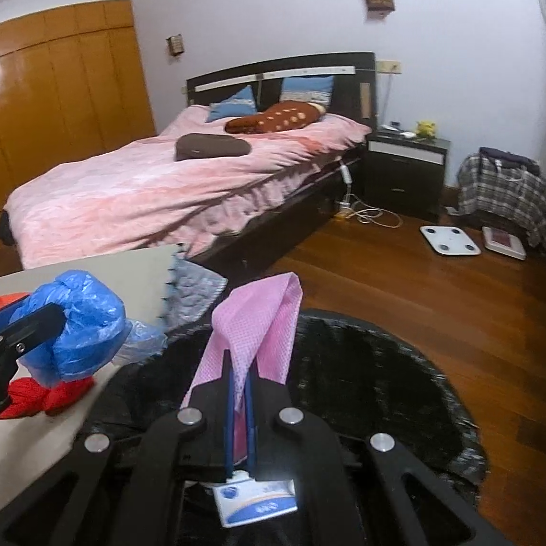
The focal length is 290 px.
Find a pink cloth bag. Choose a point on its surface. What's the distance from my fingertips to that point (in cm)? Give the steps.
Where the fingertips would meet: at (240, 368), depth: about 12.9 cm
Pink cloth bag: at (256, 328), depth: about 12.8 cm
Ahead = object depth - fingertip depth = 12.8 - 12.9 = -0.1 cm
Right of the fingertips: about 0.7 cm
Down from the fingertips: about -1.8 cm
Distance = sqrt(ahead^2 + right^2 + down^2) = sqrt((-0.1)^2 + 0.7^2 + (-1.8)^2) = 1.9 cm
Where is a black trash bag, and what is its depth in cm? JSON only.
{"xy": [381, 381], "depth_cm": 27.2}
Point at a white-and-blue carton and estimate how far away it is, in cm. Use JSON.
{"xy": [256, 501], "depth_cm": 25.8}
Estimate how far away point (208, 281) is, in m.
0.596
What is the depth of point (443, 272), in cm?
106.5
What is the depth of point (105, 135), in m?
2.813
